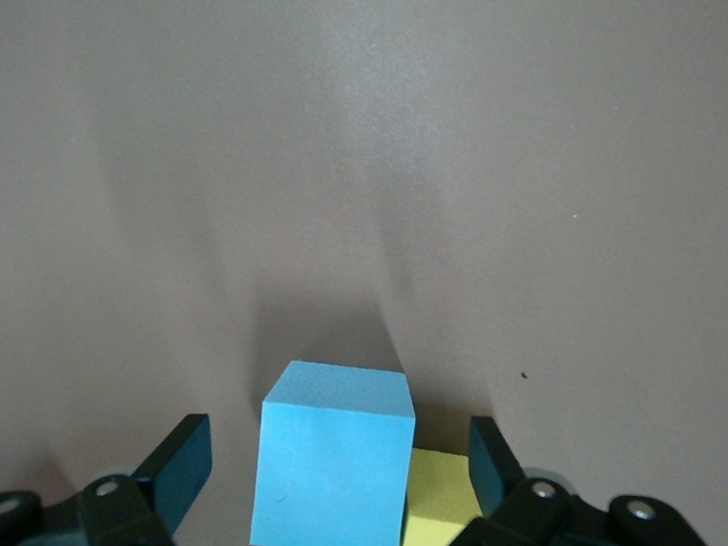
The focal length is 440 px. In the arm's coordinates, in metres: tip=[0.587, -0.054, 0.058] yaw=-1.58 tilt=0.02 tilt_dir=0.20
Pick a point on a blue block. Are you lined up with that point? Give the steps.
Blue block: pixel (336, 455)
Spot straight below the gripper: (340, 440)
Gap right in the image ≈ -0.002 m
Gap up in the image ≈ -0.005 m
Image right, in the arm's axes = (cos(yaw), sin(yaw)) = (cos(-1.58), sin(-1.58)) = (-0.009, -1.000)
Image up, in the arm's axes = (-sin(yaw), cos(yaw)) = (1.000, -0.009)
Move = gap right × image right + gap up × image up = -0.002 × (-0.009, -1.000) + (-0.005) × (1.000, -0.009) = (-0.005, 0.002) m
New position = tip + move = (0.587, -0.054) + (-0.005, 0.002) = (0.582, -0.052) m
Length of the move = √((-0.005)² + 0.002²) = 0.005 m
Lined up (within 0.02 m)? 0.005 < 0.02, so yes
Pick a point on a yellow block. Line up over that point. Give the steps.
Yellow block: pixel (439, 506)
Spot straight below the gripper: (340, 440)
Gap right in the image ≈ 0.039 m
Gap up in the image ≈ -0.037 m
Image right, in the arm's axes = (cos(yaw), sin(yaw)) = (cos(-1.58), sin(-1.58)) = (-0.009, -1.000)
Image up, in the arm's axes = (-sin(yaw), cos(yaw)) = (1.000, -0.009)
Move = gap right × image right + gap up × image up = 0.039 × (-0.009, -1.000) + (-0.037) × (1.000, -0.009) = (-0.037, -0.039) m
New position = tip + move = (0.587, -0.054) + (-0.037, -0.039) = (0.550, -0.093) m
Length of the move = √((-0.037)² + (-0.039)²) = 0.054 m
Lined up before the move (within 0.02 m)? 0.054 ≥ 0.02, so no
